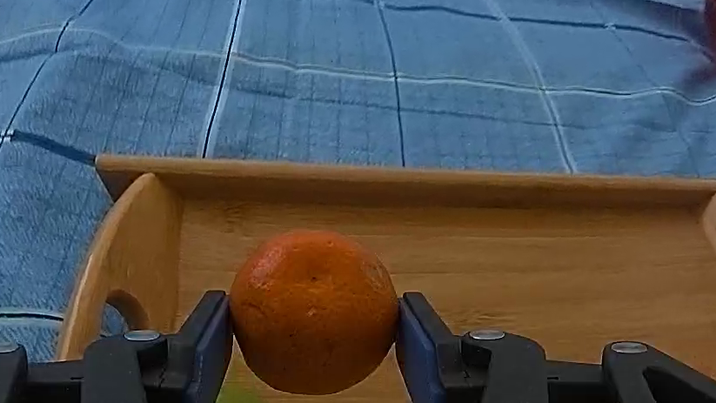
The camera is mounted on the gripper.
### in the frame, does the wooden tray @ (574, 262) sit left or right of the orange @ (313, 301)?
Right.

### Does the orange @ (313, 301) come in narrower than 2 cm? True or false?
False.

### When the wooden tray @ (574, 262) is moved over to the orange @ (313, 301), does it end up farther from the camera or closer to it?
Closer.

